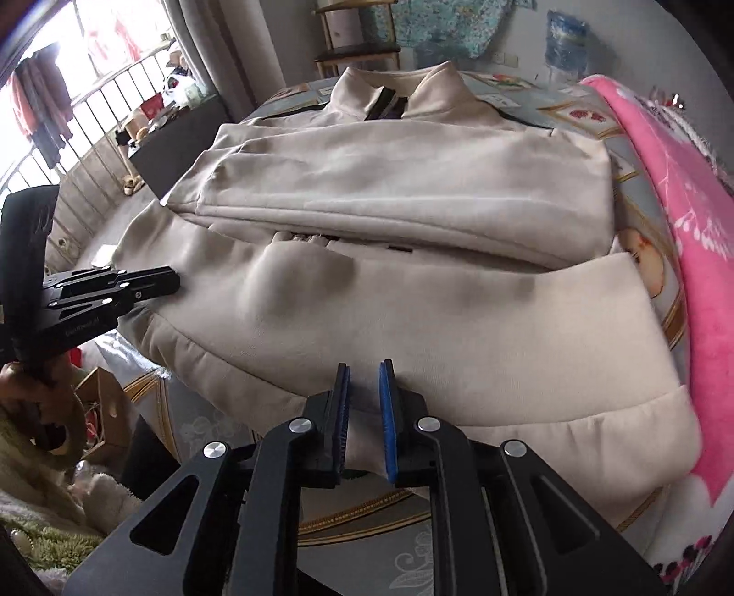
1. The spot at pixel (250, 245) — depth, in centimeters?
Roughly 19 centimeters from the viewpoint.
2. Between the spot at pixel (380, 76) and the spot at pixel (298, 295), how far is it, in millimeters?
Looks like 353 millimeters.
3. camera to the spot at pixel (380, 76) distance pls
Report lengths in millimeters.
301 millimeters from the camera.
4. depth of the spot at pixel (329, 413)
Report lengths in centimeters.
Its depth is about 9 centimeters.
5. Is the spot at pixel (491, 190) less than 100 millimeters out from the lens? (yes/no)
no
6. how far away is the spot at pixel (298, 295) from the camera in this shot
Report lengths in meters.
It's 0.15 meters away.
